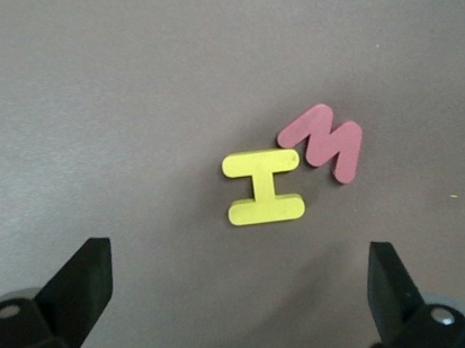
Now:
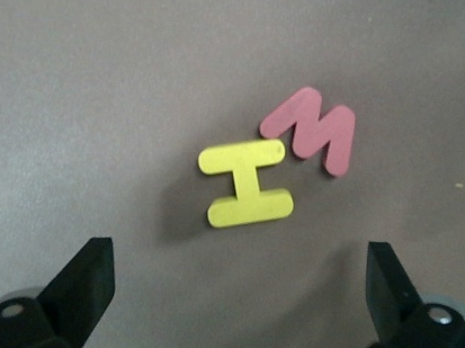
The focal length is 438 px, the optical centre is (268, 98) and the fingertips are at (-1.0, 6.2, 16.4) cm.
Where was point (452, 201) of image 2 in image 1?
[446, 209]
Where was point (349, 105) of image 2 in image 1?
[357, 121]
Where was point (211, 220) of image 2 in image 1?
[231, 219]
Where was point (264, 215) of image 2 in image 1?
[278, 216]
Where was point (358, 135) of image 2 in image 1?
[364, 148]
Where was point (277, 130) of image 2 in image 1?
[293, 140]
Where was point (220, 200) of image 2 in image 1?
[239, 201]
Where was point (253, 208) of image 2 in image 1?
[269, 210]
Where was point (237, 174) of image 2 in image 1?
[255, 178]
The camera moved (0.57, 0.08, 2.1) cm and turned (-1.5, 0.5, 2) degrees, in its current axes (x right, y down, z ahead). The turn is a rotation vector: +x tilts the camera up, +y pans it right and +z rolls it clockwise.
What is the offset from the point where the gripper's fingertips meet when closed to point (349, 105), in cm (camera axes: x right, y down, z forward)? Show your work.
Match in image 1: (357, 121)
Lens distortion: small
Without the rotation = (357, 121) rotated by (1.5, -0.5, -2) degrees = (353, 106)
Disparity in x = 353 - 349 = 4 px, too small to triangulate
Depth ≈ 16.5 cm
Right of the camera = (x - centre x) × depth / focal length = (349 - 268) × 16.5 / 438 = 3.1 cm
Down from the camera = (y - centre y) × depth / focal length = (105 - 98) × 16.5 / 438 = 0.3 cm
Offset = (right, down, depth) - fingertips = (3.1, 0.3, 16.5) - (-1.0, 6.2, 16.4) = (4.1, -5.9, 0.1) cm
Would the fingertips close on that exact spot? no
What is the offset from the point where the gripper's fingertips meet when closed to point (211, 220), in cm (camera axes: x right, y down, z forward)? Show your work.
Match in image 1: (231, 219)
Lens distortion: small
Without the rotation = (231, 219) rotated by (1.5, -0.5, -2) degrees = (231, 208)
Disparity in x = 231 - 211 = 20 px
Pixels from centre = 231 - 268 = -37 px
Depth = (focal length × move right - pixels from centre × move ahead) / disparity = (438 × 0.57 - (-37) × 2.1) / 20 = (249.66 - (-77.7)) / 20 = 327.36 / 20 = 16.4 cm
Right of the camera = (x - centre x) × depth / focal length = (211 - 268) × 16.4 / 438 = -2.1 cm
Down from the camera = (y - centre y) × depth / focal length = (220 - 98) × 16.4 / 438 = 4.6 cm
Offset = (right, down, depth) - fingertips = (-2.1, 4.6, 16.4) - (-1.0, 6.2, 16.4) = (-1.1, -1.6, 0.0) cm
Would the fingertips close on that exact spot? maybe
